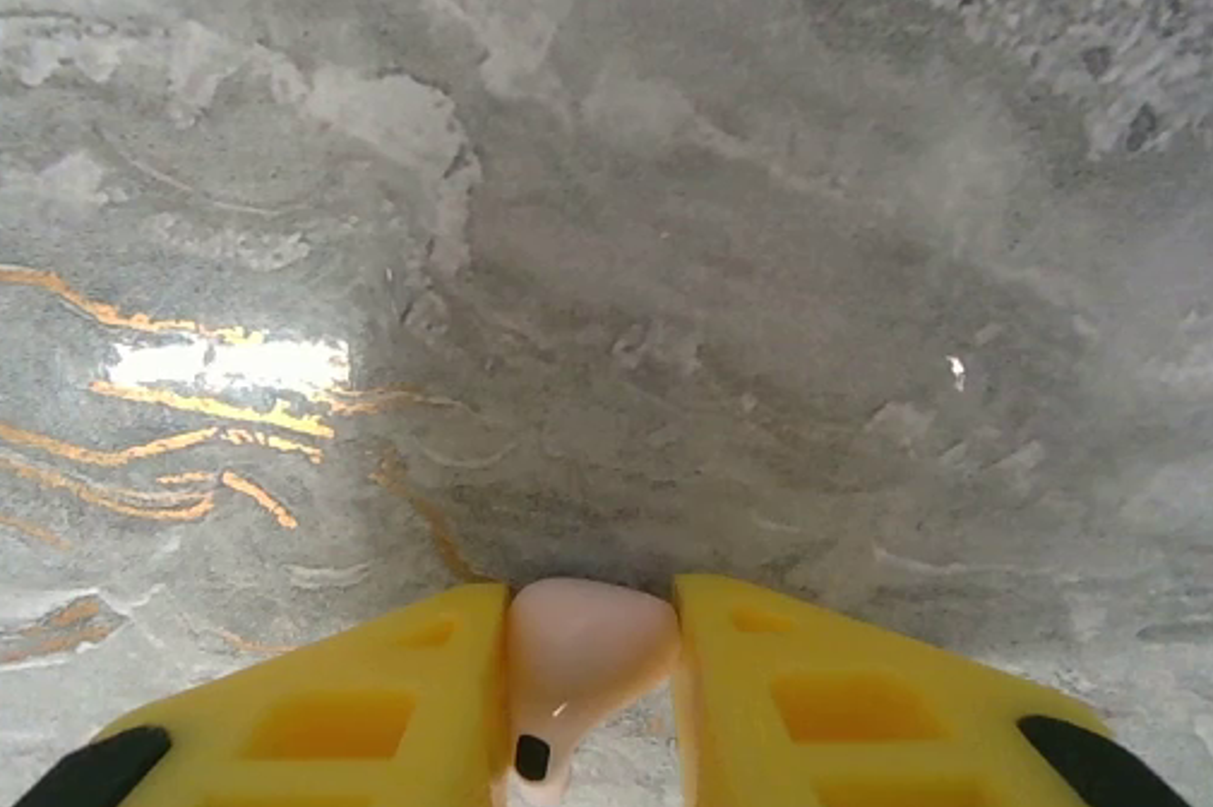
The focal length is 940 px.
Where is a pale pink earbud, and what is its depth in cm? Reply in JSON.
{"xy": [592, 644], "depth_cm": 8.6}
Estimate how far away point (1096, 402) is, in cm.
8.0
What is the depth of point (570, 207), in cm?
7.6
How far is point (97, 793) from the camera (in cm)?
5.7
